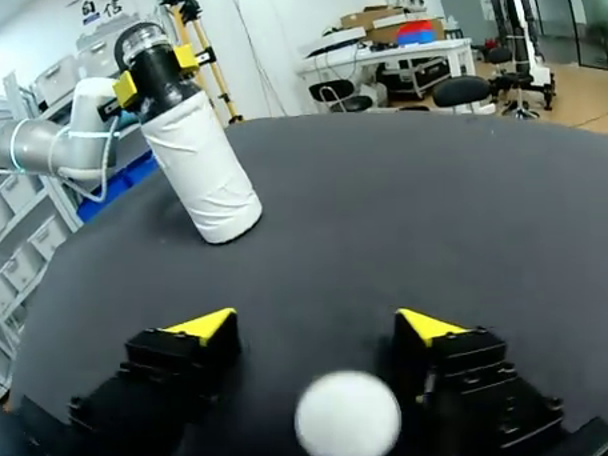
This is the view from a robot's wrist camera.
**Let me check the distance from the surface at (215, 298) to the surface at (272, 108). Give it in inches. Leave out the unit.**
101.6

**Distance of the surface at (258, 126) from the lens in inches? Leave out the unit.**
24.5

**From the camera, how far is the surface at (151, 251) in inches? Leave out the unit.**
12.1

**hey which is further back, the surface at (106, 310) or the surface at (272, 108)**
surface at (272, 108)

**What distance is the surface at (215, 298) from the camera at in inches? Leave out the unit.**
7.8

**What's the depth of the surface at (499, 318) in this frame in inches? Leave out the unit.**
4.1

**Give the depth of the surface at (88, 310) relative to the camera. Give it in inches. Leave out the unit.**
10.2

